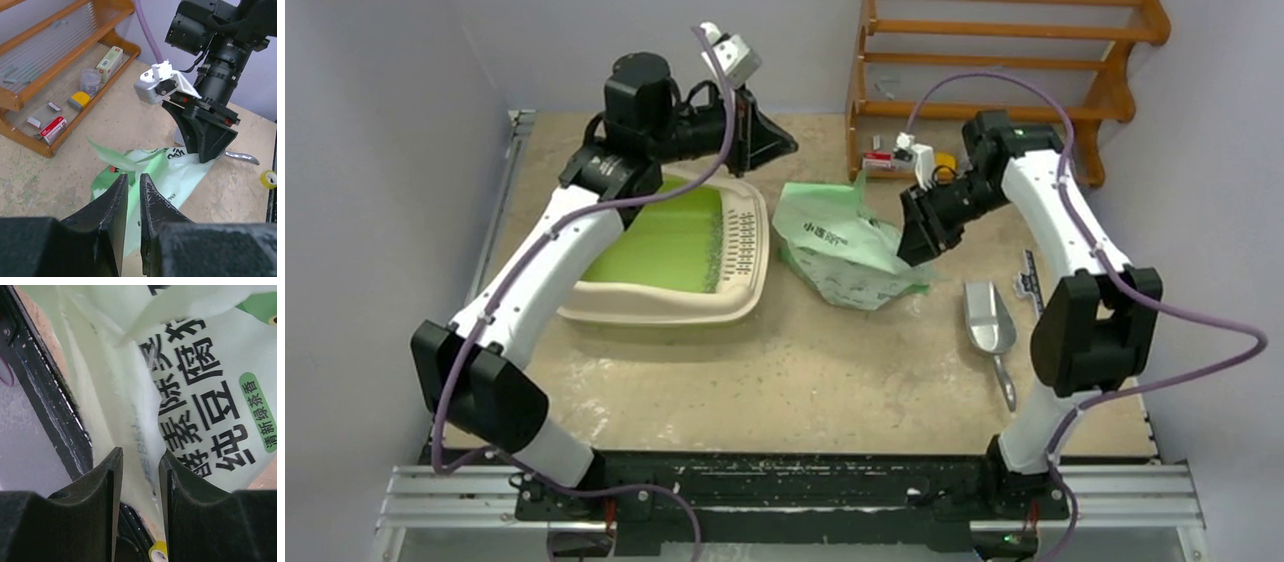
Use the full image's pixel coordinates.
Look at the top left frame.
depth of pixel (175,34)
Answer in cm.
30.4 centimeters
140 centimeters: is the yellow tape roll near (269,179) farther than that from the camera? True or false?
False
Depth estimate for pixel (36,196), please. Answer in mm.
478 millimeters
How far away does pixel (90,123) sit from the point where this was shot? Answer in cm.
60.2 centimeters
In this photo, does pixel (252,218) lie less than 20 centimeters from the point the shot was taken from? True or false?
False
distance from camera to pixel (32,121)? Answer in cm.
54.8 centimeters
